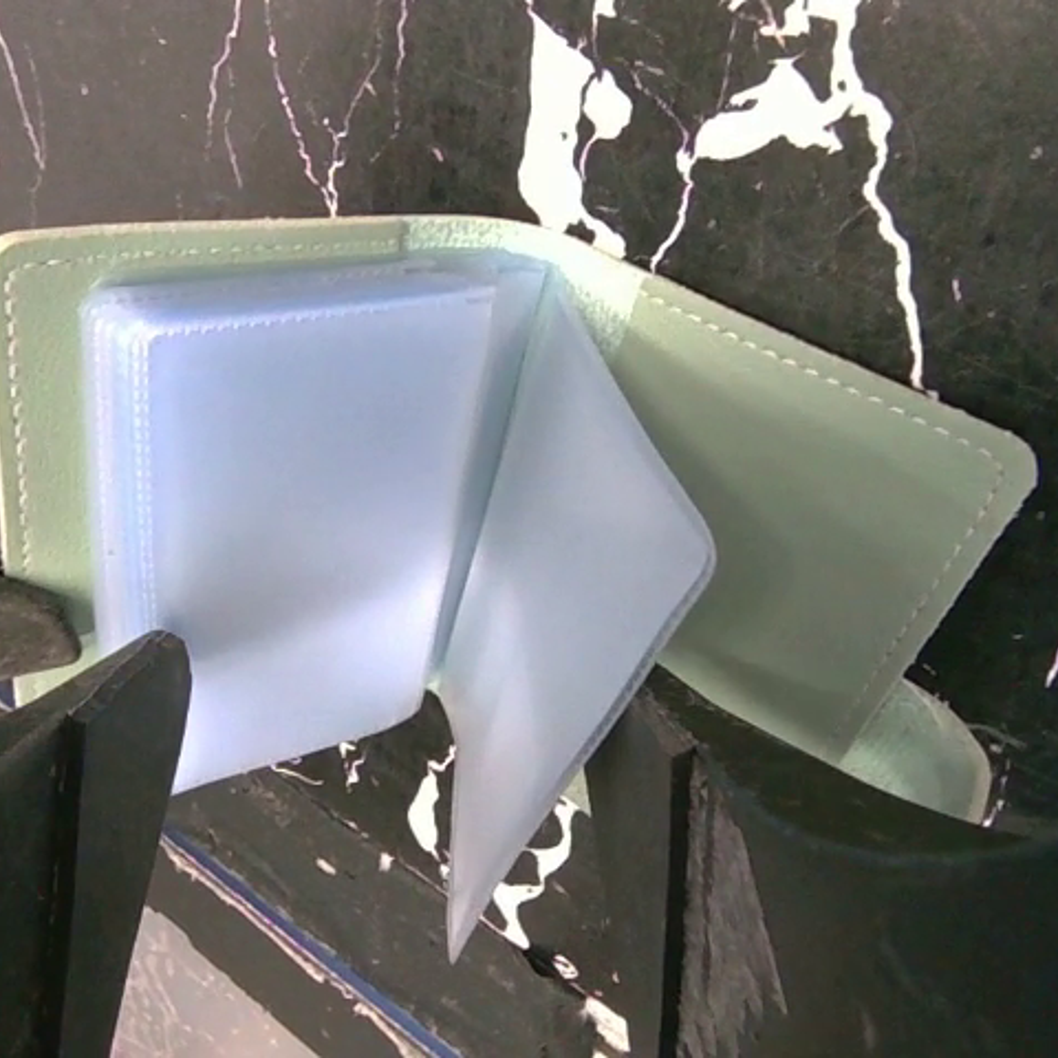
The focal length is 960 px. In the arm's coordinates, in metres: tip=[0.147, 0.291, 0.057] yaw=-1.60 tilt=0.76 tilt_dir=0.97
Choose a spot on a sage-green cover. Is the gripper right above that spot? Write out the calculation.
Sage-green cover: at (856, 486)
Spot straight below the gripper: (472, 584)
Gap right in the image ≈ 0.054 m
Gap up in the image ≈ 0.030 m
Image right, in the arm's axes = (cos(yaw), sin(yaw)) = (cos(-1.60), sin(-1.60)) = (-0.029, -1.000)
Image up, in the arm's axes = (-sin(yaw), cos(yaw)) = (1.000, -0.029)
Move = gap right × image right + gap up × image up = 0.054 × (-0.029, -1.000) + 0.030 × (1.000, -0.029) = (0.028, -0.055) m
Goal = tip + move = (0.147, 0.291) + (0.028, -0.055) = (0.175, 0.236) m
Distance to move = √(0.028² + (-0.055)²) = 0.062 m
Lined up (within 0.02 m)? 0.062 ≥ 0.02, so no
